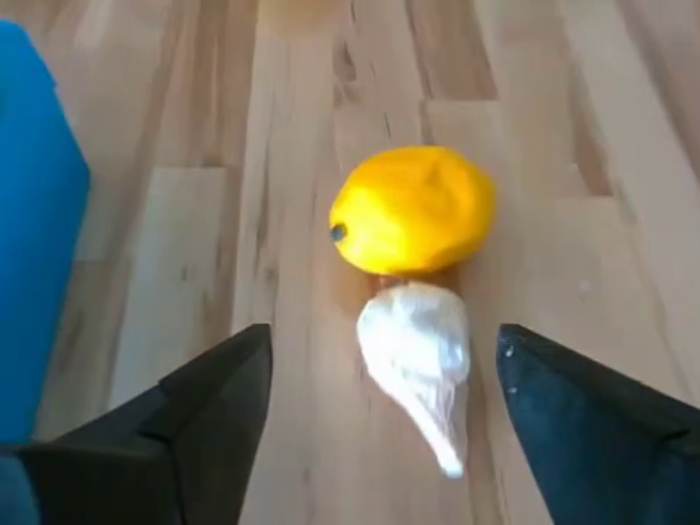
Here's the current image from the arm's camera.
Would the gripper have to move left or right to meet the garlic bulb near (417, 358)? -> right
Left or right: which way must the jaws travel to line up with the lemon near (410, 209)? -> right
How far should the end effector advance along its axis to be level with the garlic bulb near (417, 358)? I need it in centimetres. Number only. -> 4.7
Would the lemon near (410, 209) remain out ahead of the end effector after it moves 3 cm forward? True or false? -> True
